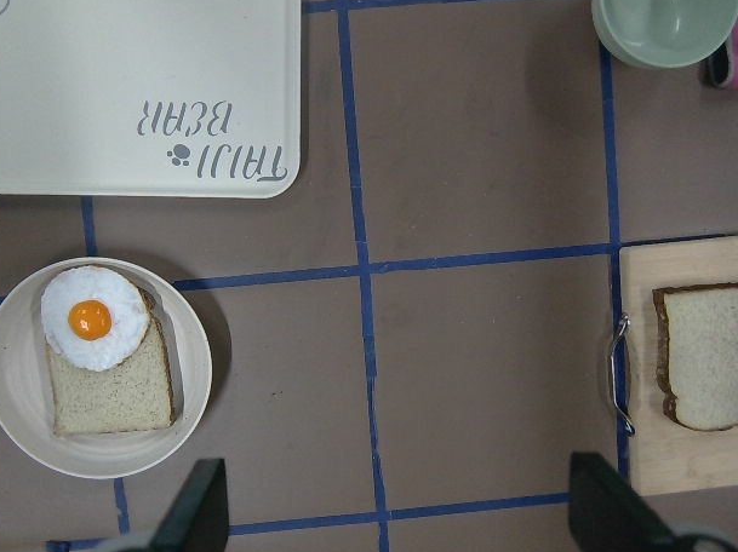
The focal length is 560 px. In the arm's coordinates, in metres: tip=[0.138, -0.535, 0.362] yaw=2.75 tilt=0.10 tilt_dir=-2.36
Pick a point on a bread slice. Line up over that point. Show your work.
Bread slice: pixel (127, 397)
Where the gripper would land: (352, 321)
Offset right in the image ≈ -0.203 m
Offset up in the image ≈ -0.061 m
Image right, in the arm's axes = (cos(yaw), sin(yaw)) = (cos(2.75), sin(2.75)) = (-0.924, 0.382)
Image up, in the arm's axes = (-sin(yaw), cos(yaw)) = (-0.382, -0.924)
Move = offset right × image right + offset up × image up = -0.203 × (-0.924, 0.382) + (-0.061) × (-0.382, -0.924) = (0.211, -0.021) m
Target = tip + move = (0.138, -0.535) + (0.211, -0.021) = (0.349, -0.556) m
Distance to move = √(0.211² + (-0.021)²) = 0.212 m
Lined up already (within 0.02 m)? 0.212 ≥ 0.02, so no
